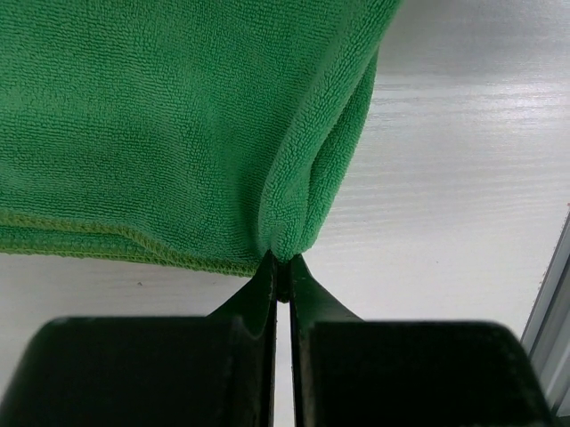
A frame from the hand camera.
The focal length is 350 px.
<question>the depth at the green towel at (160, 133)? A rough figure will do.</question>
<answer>13 centimetres</answer>
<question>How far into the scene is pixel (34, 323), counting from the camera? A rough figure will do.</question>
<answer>16 centimetres</answer>
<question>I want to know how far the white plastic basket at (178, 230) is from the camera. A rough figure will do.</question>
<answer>white plastic basket not visible</answer>
